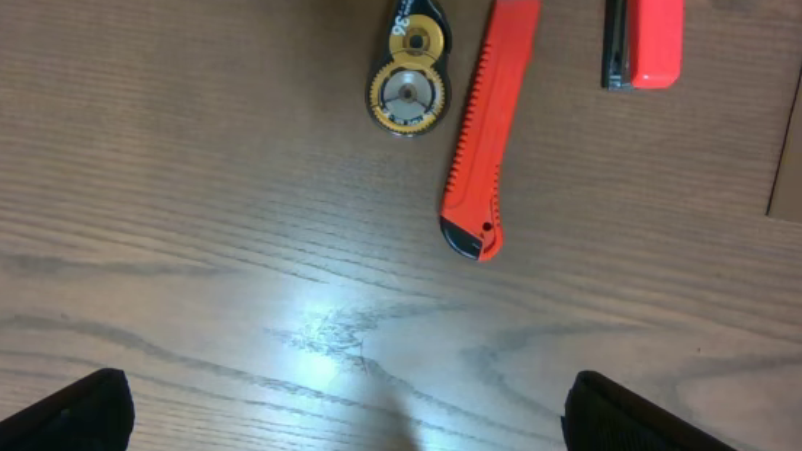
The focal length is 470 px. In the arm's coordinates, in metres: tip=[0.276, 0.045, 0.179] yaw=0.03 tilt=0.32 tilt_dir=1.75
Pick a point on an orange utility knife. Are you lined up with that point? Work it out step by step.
Orange utility knife: at (471, 218)
Where the gripper would land: (356, 240)
Offset right in the image ≈ 0.064 m
Offset up in the image ≈ 0.016 m
Image right, in the arm's axes = (cos(yaw), sin(yaw)) = (cos(0.03), sin(0.03)) = (1.000, 0.030)
Image up, in the arm's axes = (-sin(yaw), cos(yaw)) = (-0.030, 1.000)
Move = offset right * image right + offset up * image up = 0.064 * (1.000, 0.030) + 0.016 * (-0.030, 1.000) = (0.064, 0.018) m
Target = tip + move = (0.276, 0.045) + (0.064, 0.018) = (0.340, 0.063) m
Length of the move = sqrt(0.064^2 + 0.018^2) = 0.066 m
Lined up (within 0.02 m)? 0.066 >= 0.02, so no
